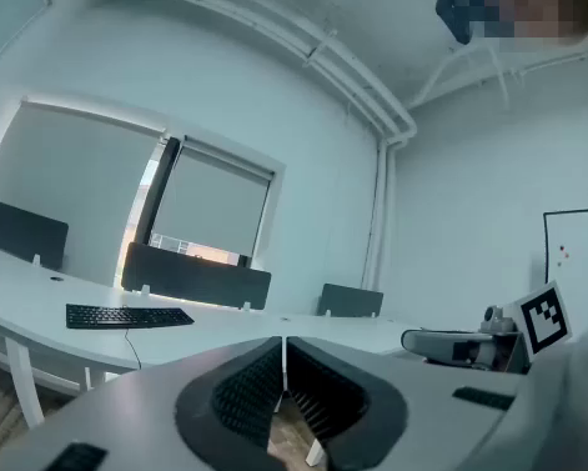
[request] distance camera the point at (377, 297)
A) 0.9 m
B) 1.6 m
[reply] B)
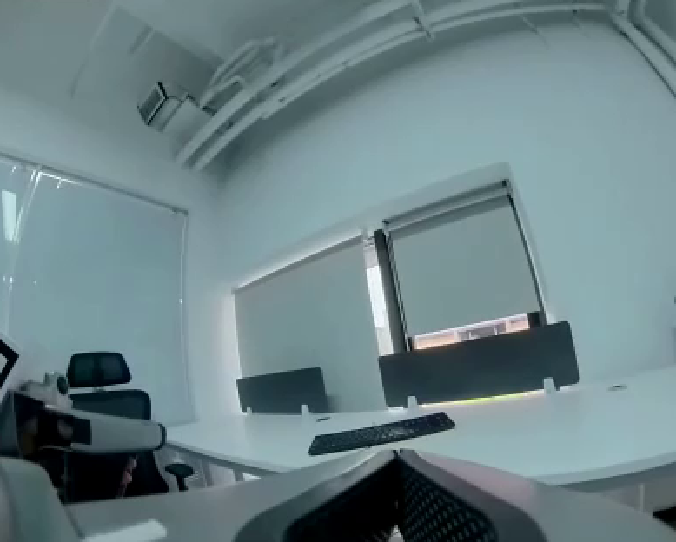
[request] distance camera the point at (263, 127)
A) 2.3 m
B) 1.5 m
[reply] A)
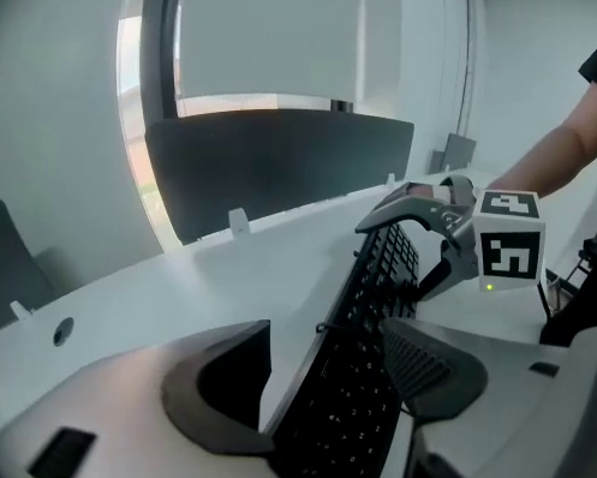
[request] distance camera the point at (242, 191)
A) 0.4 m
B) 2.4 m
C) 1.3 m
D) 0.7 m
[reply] A)
